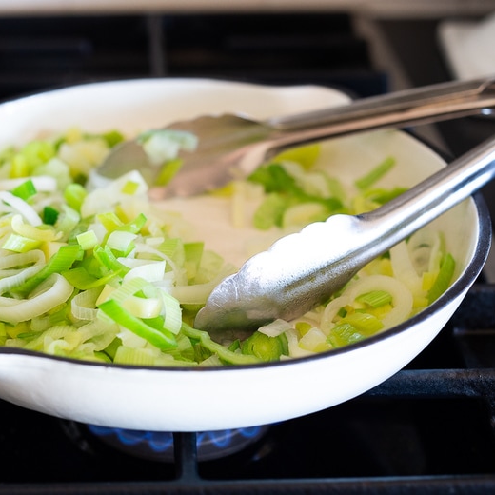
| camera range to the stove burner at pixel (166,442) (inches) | 18.6 |
